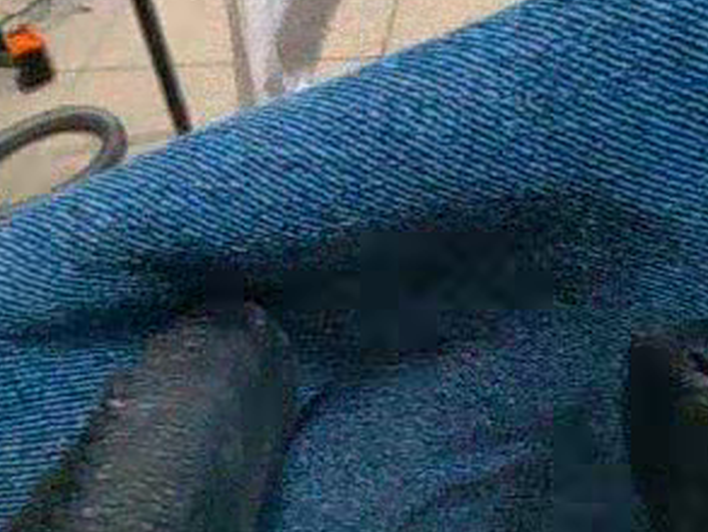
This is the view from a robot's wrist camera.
The spot at pixel x=515, y=402 and the spot at pixel x=192, y=525: which is further from the camera?
Answer:
The spot at pixel x=515, y=402
Estimate the camera's range to the spot at pixel x=610, y=88. In millimetres, please.
Answer:
87 millimetres
How far away from the viewer does the spot at pixel x=619, y=119 sit? In millimetres, please.
Answer:
88 millimetres
What is the distance between the camera and the spot at pixel x=271, y=129? In millimetres, please.
Answer:
90 millimetres
Distance from the spot at pixel x=515, y=402 to the spot at pixel x=571, y=417? In millimetres, please.
Answer:
7 millimetres
depth from camera for the spot at pixel x=614, y=250
In millimetres, please.
Answer:
95 millimetres
depth from camera for the spot at pixel x=571, y=417
In millimetres, please.
Answer:
108 millimetres
